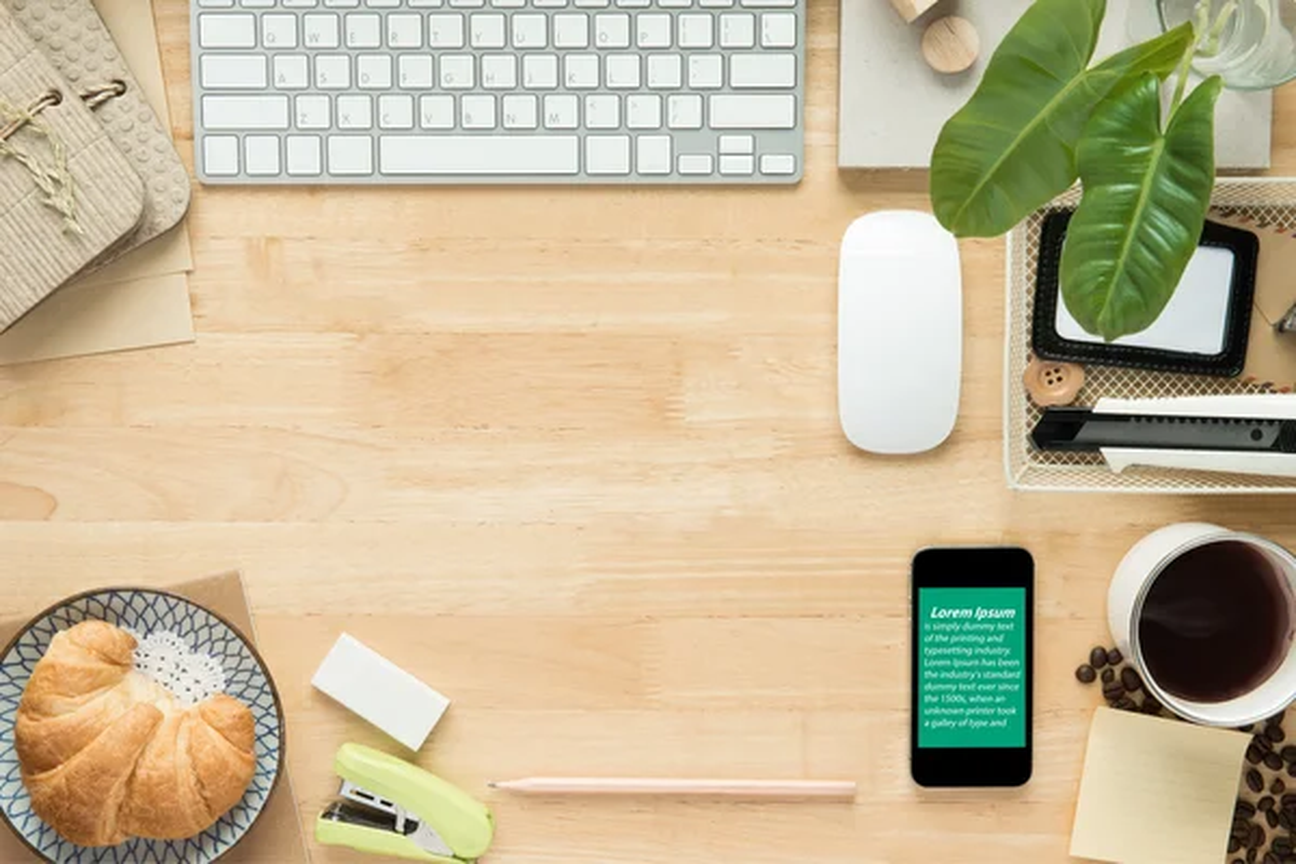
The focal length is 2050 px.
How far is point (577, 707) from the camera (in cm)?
99.8
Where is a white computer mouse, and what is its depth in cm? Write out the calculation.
Location: (899, 333)
Endpoints: (899, 212), (899, 452)
Span in the image = 452 - 212 = 240 px
True span ~ 11.3 cm
Distance = focal length * true span / span in the image = 2050 * 11.3 / 240 = 96.5 cm
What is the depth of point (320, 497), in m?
0.99
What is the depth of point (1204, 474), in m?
0.97
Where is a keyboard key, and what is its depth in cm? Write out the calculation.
Location: (478, 156)
Endpoints: (379, 156), (577, 154)
Span in the image = sqrt((577 - 379)**2 + (156 - 154)**2) = 198 px
True span ~ 9.4 cm
Distance = focal length * true span / span in the image = 2050 * 9.4 / 198 = 97.3 cm
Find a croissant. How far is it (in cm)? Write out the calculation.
Location: (126, 746)
Endpoints: (22, 694), (236, 802)
Span in the image = sqrt((236 - 22)**2 + (802 - 694)**2) = 240 px
True span ~ 11.1 cm
Distance = focal length * true span / span in the image = 2050 * 11.1 / 240 = 94.8 cm
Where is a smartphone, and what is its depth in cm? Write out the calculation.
Location: (973, 666)
Endpoints: (970, 785), (975, 549)
Span in the image = sqrt((975 - 970)**2 + (785 - 549)**2) = 236 px
True span ~ 11.4 cm
Distance = focal length * true span / span in the image = 2050 * 11.4 / 236 = 99.0 cm
